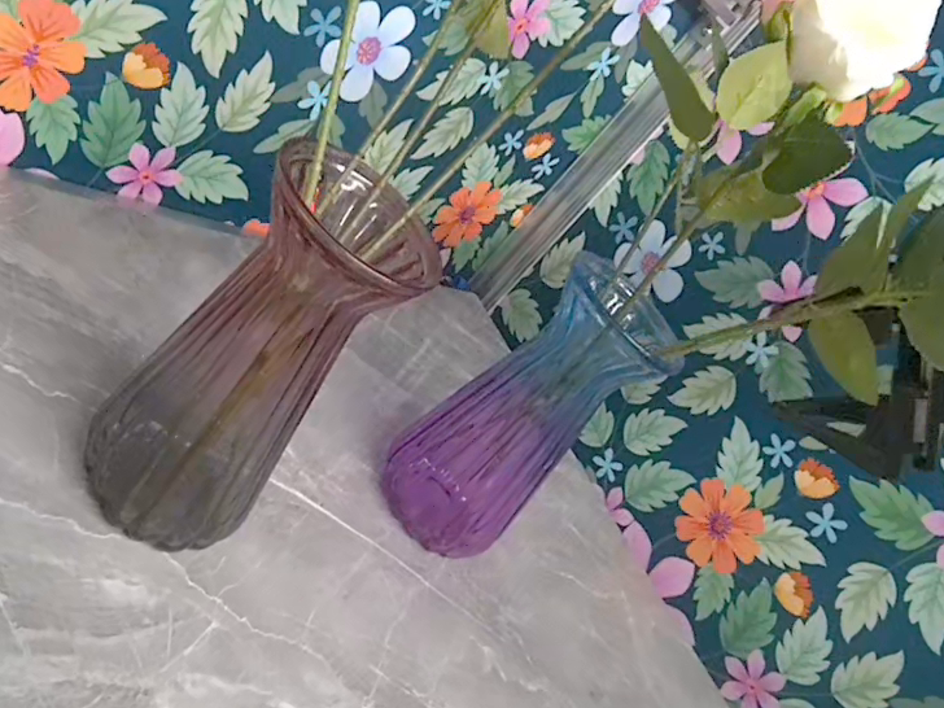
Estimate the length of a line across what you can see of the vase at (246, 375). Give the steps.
Real size ~ 23.1 cm
Opposite edges: (131, 537), (385, 180)
Apparent size = sqrt((385 - 131)**2 + (537 - 180)**2) = 438 px
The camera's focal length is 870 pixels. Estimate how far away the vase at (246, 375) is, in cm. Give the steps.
Distance from the camera = focal length * real size / apparent size = 870 * 23.1 / 438 = 45.9 cm
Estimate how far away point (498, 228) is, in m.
1.047
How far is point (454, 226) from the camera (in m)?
0.998
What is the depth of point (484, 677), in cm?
61.1
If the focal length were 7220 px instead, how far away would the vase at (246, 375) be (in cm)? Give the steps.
Distance from the camera = focal length * real size / apparent size = 7220 * 23.1 / 438 = 380.8 cm
